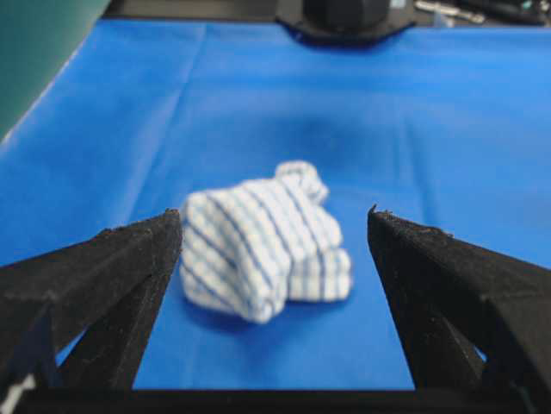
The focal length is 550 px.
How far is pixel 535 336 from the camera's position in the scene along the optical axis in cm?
8.8

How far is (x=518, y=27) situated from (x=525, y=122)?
0.879ft

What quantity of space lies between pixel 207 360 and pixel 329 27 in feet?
1.73

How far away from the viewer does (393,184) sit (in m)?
0.55

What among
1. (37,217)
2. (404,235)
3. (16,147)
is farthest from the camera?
(16,147)

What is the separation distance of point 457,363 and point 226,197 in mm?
341

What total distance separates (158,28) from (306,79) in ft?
0.85

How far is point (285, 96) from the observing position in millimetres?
669

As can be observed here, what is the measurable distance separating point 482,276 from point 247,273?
31.6cm

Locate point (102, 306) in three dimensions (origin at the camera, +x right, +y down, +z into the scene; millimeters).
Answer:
(-33, 21, 109)

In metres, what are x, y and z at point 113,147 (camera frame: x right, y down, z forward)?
(-0.167, -0.061, 0.598)

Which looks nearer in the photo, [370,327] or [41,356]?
[41,356]

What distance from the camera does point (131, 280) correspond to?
0.12 meters

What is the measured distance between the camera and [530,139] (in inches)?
23.36

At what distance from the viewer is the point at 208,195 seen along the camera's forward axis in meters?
0.46

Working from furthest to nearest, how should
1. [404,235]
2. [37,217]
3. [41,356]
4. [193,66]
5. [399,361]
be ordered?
[193,66], [37,217], [399,361], [404,235], [41,356]

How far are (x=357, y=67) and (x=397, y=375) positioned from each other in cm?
43.5

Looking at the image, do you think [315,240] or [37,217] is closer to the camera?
[315,240]

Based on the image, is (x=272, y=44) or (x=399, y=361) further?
(x=272, y=44)

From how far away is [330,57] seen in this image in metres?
0.74

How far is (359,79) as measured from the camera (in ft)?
2.27

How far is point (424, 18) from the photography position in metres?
0.84

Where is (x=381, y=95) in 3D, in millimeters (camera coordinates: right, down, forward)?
(141, -131, 666)
